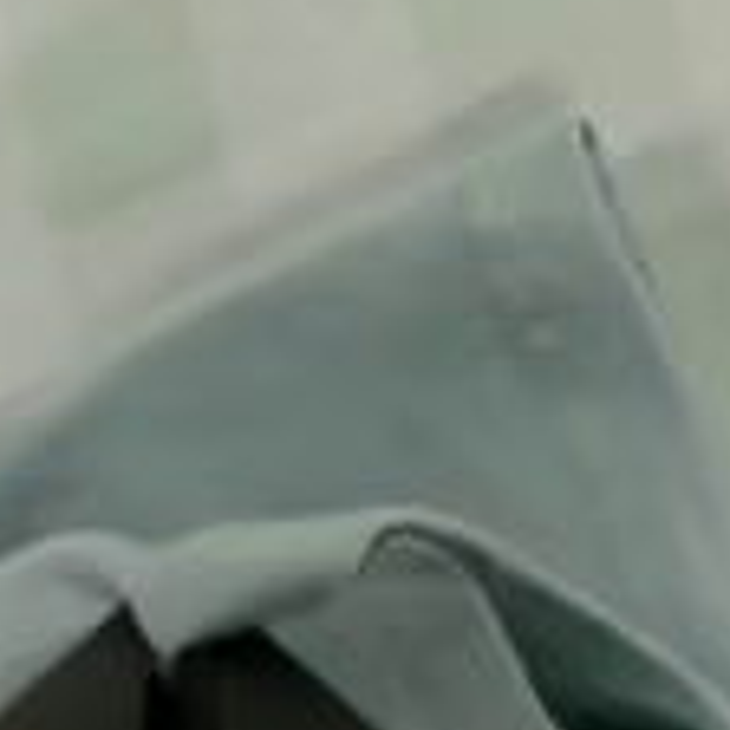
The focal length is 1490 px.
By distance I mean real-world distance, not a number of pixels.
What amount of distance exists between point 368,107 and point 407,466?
6.3 centimetres

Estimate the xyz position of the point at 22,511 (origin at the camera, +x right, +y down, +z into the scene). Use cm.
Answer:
(-6.2, 2.7, 26.8)

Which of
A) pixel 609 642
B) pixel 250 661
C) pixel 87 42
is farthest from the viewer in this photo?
pixel 87 42

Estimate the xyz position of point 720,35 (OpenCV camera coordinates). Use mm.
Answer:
(53, -50, 235)

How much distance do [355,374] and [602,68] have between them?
0.062 m

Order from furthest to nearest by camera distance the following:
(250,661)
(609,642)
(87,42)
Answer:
(87,42)
(609,642)
(250,661)

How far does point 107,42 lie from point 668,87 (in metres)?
0.106

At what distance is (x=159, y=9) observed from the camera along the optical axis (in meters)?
0.277

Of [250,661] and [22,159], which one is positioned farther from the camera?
[22,159]

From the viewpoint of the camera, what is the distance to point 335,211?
25.9cm

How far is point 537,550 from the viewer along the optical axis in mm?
229

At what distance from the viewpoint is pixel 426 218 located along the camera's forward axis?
0.242 metres

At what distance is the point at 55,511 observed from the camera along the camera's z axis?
266 mm

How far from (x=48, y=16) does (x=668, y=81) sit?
0.122 m

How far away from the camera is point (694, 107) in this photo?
235 mm

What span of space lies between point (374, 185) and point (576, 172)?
0.121 feet

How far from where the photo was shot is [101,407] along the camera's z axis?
264 millimetres

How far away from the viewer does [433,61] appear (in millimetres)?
253

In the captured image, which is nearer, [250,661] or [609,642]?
[250,661]

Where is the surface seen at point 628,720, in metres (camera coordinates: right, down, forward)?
(0.037, 0.050, 0.219)

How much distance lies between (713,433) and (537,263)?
0.118 feet

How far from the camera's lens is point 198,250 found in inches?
10.61
